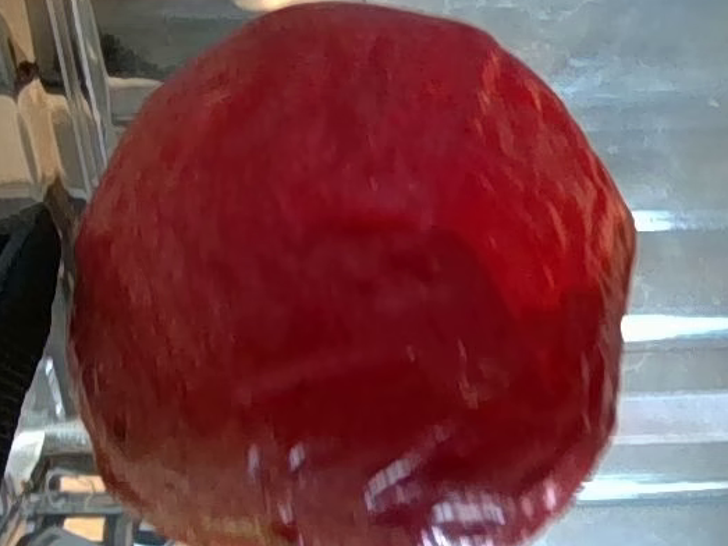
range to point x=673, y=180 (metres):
1.062
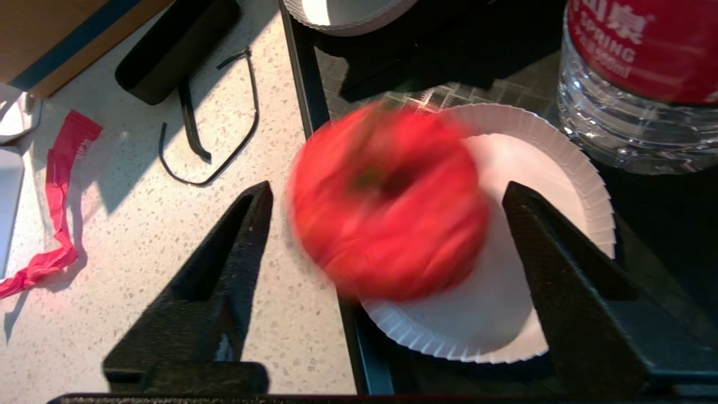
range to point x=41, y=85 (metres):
0.351
